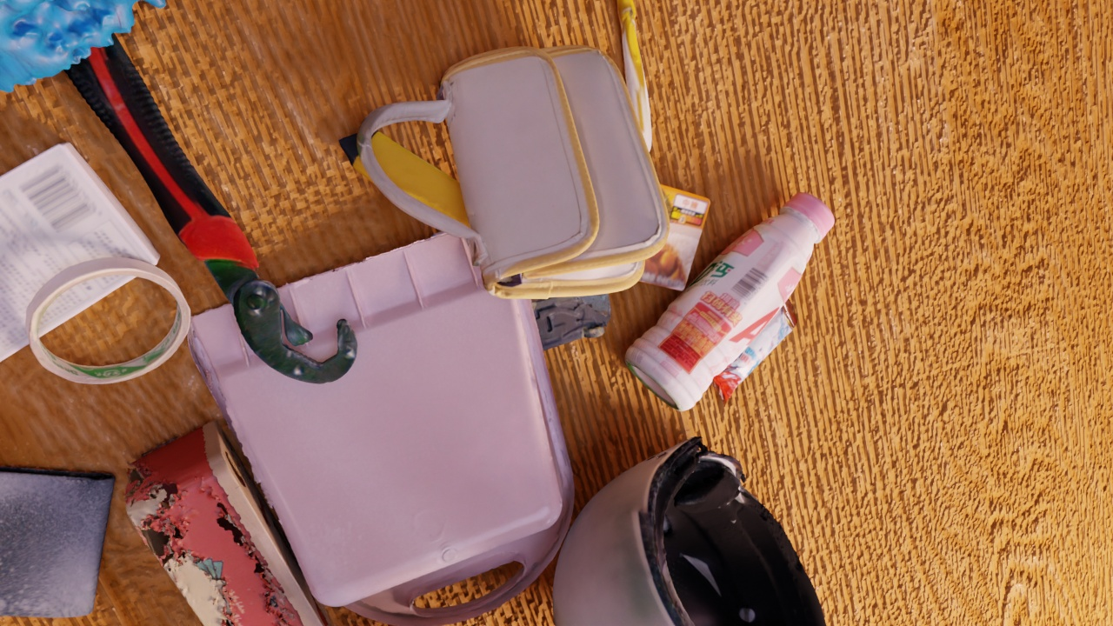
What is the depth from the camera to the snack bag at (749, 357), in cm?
67.3
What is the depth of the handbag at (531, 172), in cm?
50.1
